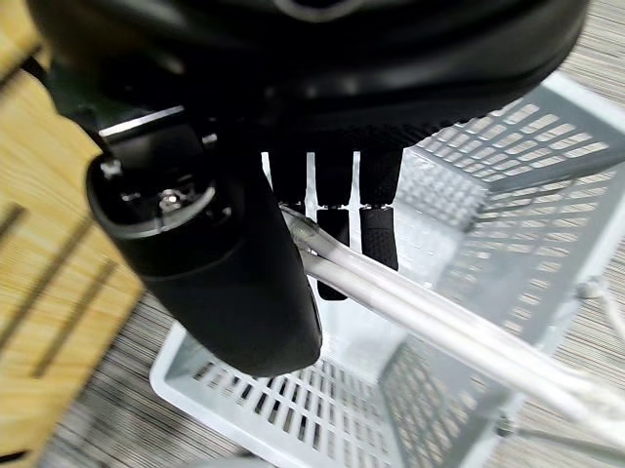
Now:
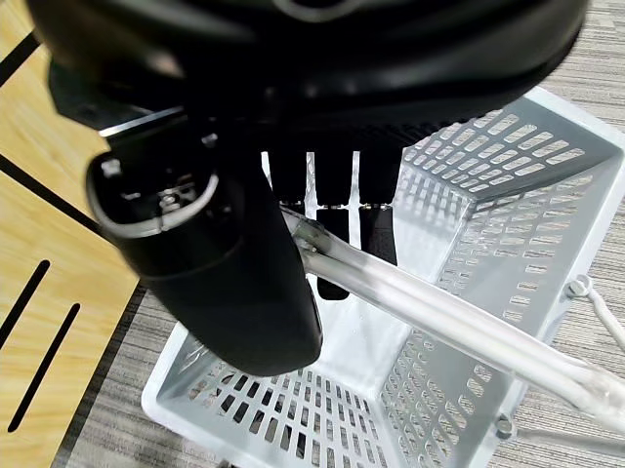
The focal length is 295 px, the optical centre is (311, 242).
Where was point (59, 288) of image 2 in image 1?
[88, 237]
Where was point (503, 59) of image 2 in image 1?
on the gripper
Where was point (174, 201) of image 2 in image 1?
on the gripper
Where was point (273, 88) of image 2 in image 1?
on the gripper
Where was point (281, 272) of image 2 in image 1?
on the gripper
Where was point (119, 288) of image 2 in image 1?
hidden
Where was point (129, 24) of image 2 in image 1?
on the gripper
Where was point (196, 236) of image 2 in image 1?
on the gripper
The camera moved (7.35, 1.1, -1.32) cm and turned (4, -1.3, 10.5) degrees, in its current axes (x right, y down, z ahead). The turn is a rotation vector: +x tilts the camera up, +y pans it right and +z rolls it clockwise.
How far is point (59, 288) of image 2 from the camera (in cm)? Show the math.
Match in image 1: (88, 237)
Lens distortion: small
Without the rotation = (88, 237) rotated by (-4, 1.3, -10.5) degrees = (102, 297)
Disparity in x = 102 - 59 = 43 px
Pixels from centre = 102 - 311 = -209 px
Depth = (focal length * move right - pixels from centre * move ahead) / disparity = (295 * 7.35 - (-209) * (-1.32)) / 43 = (2168.25 - 275.88) / 43 = 1892.37 / 43 = 44.0 cm
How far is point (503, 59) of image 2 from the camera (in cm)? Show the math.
Match in image 1: it moves with the camera, so can't triangulate
Estimated depth: about 4.5 cm
